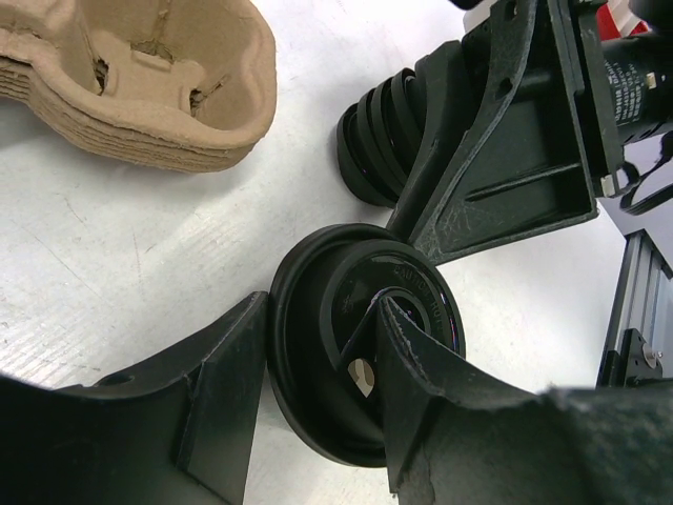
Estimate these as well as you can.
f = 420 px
* **the spot at (672,325) distance from viewpoint:** 581 mm
* **the spot at (55,375) depth (from camera):** 175 mm
* **point-to-point distance the spot at (451,488)–the spot at (55,375):** 180 mm
* **the spot at (451,488)-the spot at (473,43) closer to camera:** the spot at (451,488)
* **the spot at (63,193) or the spot at (184,390) farther away:** the spot at (63,193)
* **the spot at (239,143) camera range:** 184 mm
